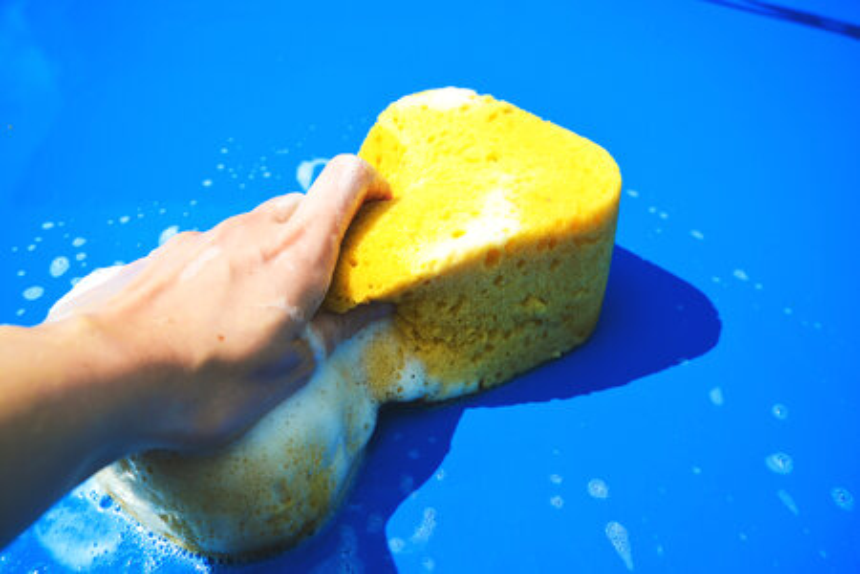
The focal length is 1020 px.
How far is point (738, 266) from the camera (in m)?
0.416
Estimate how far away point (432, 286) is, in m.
0.329
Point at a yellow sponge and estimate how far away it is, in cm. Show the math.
Pixel: (446, 337)
Endpoints: (171, 536), (587, 142)
Apparent span = √((587 - 171)² + (536 - 142)²) = 573 px
Real span ≈ 19.0 cm
Distance from the camera = focal length · real span / apparent span = 1020 · 19.0 / 573 = 33.8 cm
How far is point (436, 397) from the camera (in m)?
0.356
